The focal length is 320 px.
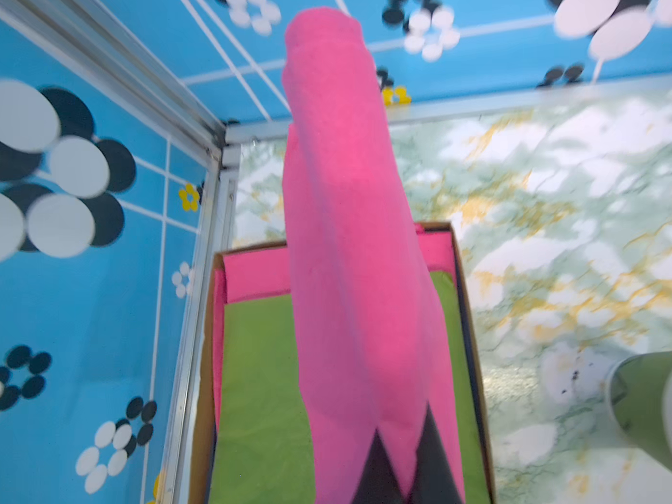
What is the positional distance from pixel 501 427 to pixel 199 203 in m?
0.406

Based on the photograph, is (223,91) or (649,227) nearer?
(649,227)

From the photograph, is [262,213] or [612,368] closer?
[612,368]

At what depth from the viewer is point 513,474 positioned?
25.1 cm

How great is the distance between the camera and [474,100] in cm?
33.2

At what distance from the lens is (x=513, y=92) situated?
320 millimetres

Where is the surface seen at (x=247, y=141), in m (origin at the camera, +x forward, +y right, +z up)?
(0.429, -0.106, 0.133)

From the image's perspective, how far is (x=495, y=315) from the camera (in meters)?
0.278

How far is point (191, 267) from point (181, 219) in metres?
0.055

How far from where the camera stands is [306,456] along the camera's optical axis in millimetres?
247

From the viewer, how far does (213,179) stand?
44.3 cm

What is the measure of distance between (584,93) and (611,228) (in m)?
0.145

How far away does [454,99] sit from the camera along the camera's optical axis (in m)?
0.340

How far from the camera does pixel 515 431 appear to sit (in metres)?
0.256

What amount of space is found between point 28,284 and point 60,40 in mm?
182

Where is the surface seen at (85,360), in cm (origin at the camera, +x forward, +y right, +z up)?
(32.2, -20.0, -8.1)

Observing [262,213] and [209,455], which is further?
[262,213]

